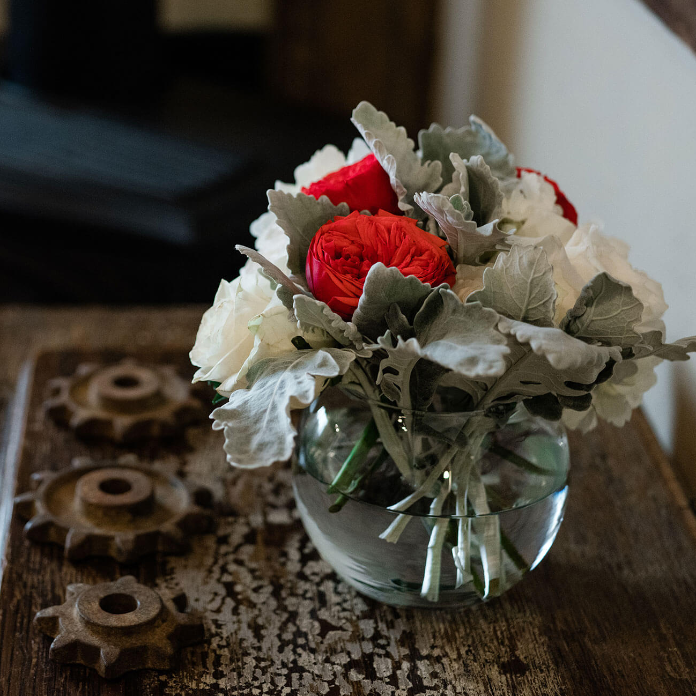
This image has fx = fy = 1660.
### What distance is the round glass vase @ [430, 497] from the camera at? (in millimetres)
Around 843 millimetres.

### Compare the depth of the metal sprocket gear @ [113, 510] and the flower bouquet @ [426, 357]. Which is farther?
Looks like the metal sprocket gear.

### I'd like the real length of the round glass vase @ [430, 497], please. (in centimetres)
About 13.9 centimetres.

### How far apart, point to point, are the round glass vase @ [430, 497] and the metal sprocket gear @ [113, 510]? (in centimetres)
Around 18.3 centimetres, point to point.

